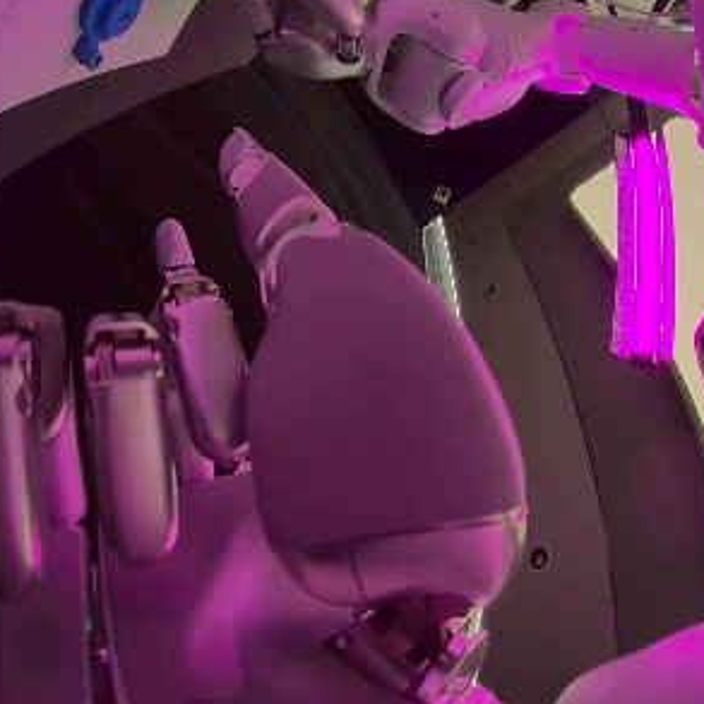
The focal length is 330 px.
Q: Guess how far pixel <551, 294> is from the lens.
A: 174.8 centimeters
Q: I want to know how far pixel <123, 54> is from the camera.
A: 20.3 centimeters
Q: If you measured from the camera, would pixel <94, 61> or pixel <133, 85> be closer?
A: pixel <94, 61>
